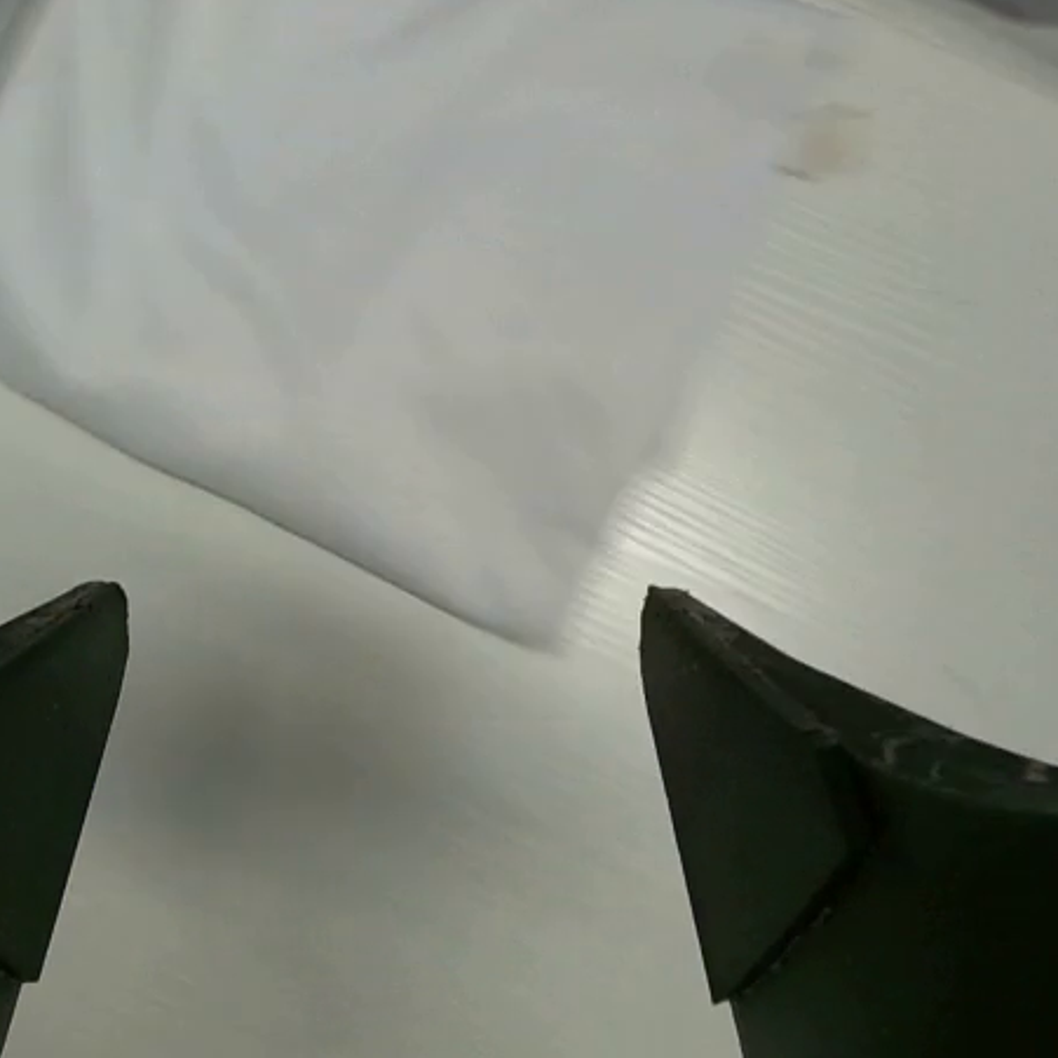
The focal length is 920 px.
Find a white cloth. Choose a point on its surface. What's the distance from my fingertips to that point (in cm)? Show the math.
Where the fingertips would meet: at (378, 607), depth ~ 14.9 cm
White cloth: at (360, 224), depth ~ 32.2 cm
Forward = object depth - fingertip depth = 32.2 - 14.9 = 17.3 cm
Right of the fingertips ~ -1.3 cm
Down from the fingertips ~ -11.5 cm
Straight-line distance = sqrt(forward**2 + right**2 + down**2) = sqrt(17.3**2 + (-1.3)**2 + (-11.5)**2) = 20.8 cm
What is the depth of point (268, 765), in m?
0.31
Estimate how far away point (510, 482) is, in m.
0.32
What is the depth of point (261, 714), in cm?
30.8
